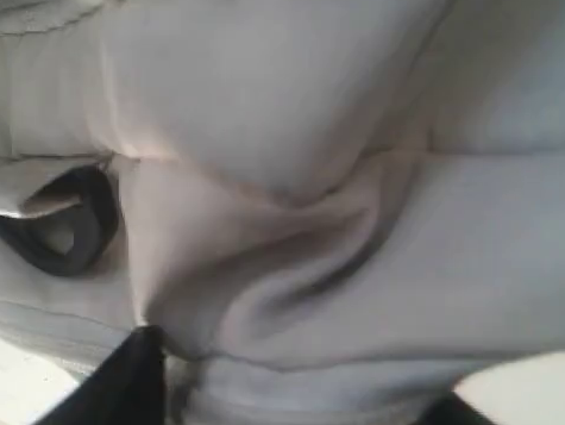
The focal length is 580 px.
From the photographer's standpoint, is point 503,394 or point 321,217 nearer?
point 321,217

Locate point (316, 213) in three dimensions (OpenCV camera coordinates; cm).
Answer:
(0.6, 0.0, 10.3)

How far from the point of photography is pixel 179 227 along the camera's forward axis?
10.7 cm

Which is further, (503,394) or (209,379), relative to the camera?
(503,394)

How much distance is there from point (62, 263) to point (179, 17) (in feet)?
0.190

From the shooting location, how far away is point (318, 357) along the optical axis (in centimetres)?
9.4

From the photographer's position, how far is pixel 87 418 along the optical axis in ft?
0.275

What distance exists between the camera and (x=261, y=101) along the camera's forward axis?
10.0cm

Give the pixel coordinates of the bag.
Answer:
[350,132]

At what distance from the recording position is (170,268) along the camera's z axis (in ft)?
0.356

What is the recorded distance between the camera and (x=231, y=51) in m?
0.102

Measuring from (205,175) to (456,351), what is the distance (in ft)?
0.168

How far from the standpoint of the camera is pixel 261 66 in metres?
0.100

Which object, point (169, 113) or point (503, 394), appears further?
point (503, 394)

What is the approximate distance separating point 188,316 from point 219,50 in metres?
0.048

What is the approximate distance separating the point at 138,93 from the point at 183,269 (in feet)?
0.111

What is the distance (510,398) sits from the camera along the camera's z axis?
29.4 centimetres

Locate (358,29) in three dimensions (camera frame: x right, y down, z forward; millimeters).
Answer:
(12, -30, 96)
